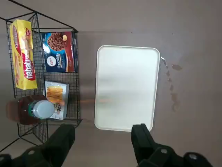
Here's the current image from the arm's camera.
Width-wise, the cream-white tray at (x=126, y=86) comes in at 10.8 inches.
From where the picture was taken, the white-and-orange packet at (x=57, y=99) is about 22.4 inches away.
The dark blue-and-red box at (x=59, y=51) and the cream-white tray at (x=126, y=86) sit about 12.3 inches from each other.
